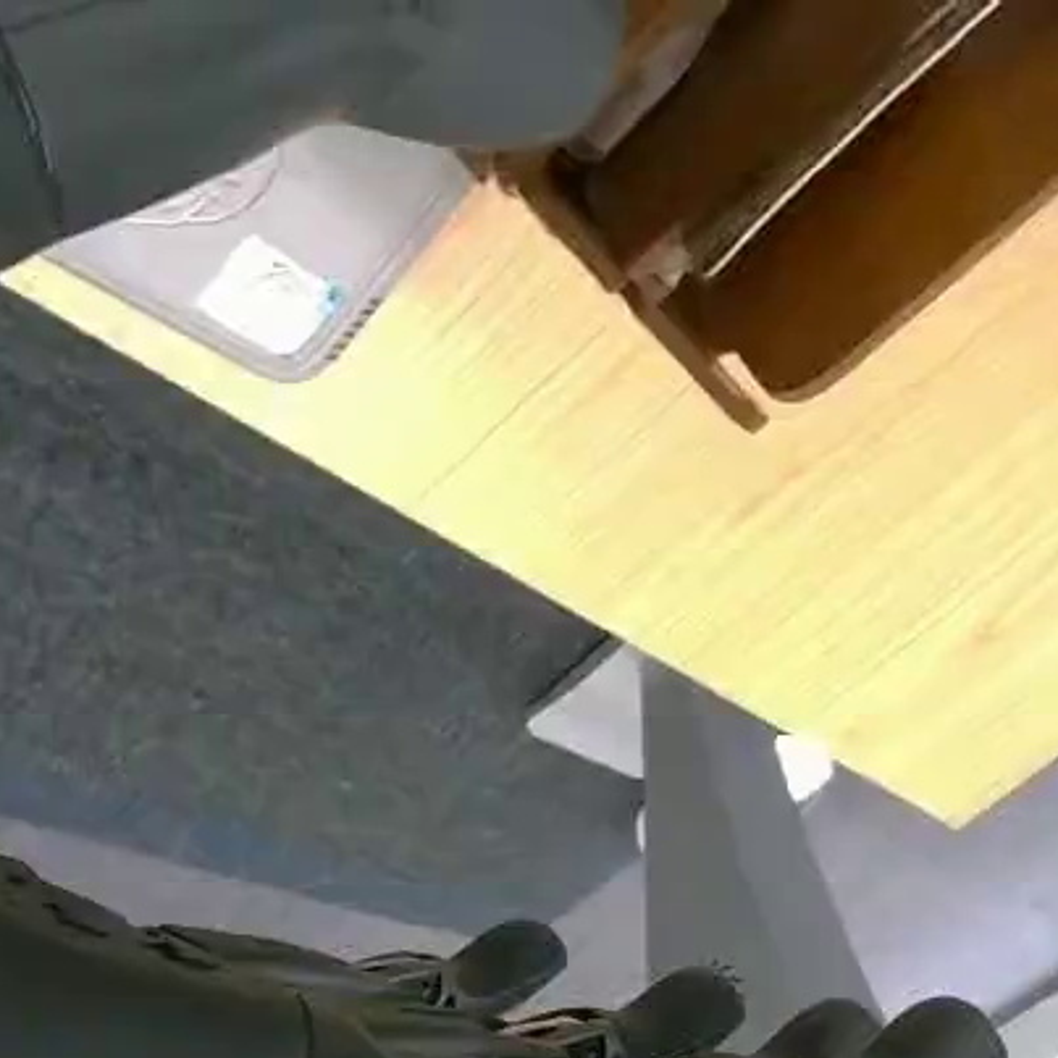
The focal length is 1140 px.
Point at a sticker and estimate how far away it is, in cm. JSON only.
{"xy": [266, 295], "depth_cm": 26.6}
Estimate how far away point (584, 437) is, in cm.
36.3
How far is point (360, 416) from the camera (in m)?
0.332
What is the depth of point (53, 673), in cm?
137.3
